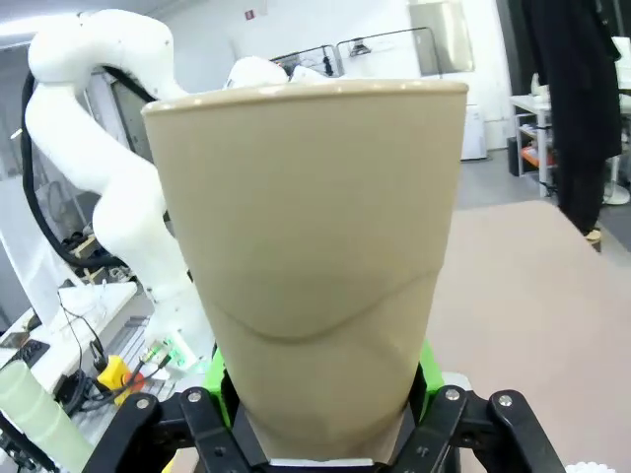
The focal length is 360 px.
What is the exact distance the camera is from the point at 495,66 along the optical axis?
10.457ft

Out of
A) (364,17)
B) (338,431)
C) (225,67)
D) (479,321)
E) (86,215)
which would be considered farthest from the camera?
(225,67)

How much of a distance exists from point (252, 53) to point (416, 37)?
1.759 meters

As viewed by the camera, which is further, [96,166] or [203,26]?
[203,26]

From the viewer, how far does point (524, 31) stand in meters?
2.856

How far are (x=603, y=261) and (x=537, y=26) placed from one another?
1.724 meters

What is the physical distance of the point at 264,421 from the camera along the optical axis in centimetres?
10.5

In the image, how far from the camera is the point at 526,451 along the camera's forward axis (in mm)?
68

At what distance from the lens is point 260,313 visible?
0.076 meters

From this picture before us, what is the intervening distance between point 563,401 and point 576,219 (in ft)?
6.418

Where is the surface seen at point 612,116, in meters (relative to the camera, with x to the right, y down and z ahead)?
(1.459, -0.643, 1.273)

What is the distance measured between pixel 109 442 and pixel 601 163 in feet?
7.226

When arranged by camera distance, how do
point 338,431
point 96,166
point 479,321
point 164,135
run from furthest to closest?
1. point 96,166
2. point 479,321
3. point 338,431
4. point 164,135

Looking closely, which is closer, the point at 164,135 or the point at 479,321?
the point at 164,135

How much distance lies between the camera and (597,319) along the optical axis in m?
0.345

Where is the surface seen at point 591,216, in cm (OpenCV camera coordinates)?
(158.3, -17.1, 167.1)

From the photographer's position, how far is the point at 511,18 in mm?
2879

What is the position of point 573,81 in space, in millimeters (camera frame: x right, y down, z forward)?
(1249, -812, 1320)

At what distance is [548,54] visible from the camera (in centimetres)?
142.5

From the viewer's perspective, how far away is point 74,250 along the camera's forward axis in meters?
2.230

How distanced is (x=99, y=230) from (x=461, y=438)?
56.6 centimetres

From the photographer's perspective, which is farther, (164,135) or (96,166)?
(96,166)

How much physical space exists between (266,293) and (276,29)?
13.293 ft
